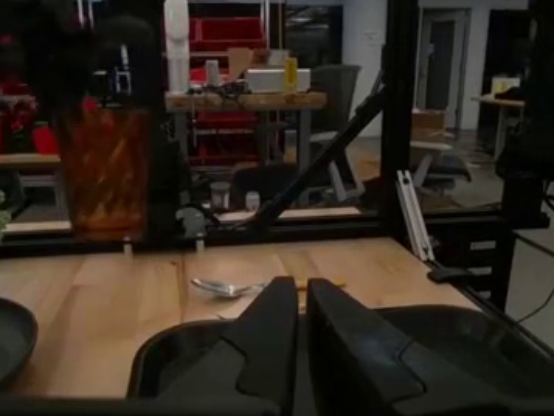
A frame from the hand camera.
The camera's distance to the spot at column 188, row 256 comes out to 77.2 centimetres.
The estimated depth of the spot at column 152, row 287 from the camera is 65.3 centimetres.
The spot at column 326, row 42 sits 513.7 centimetres from the camera.
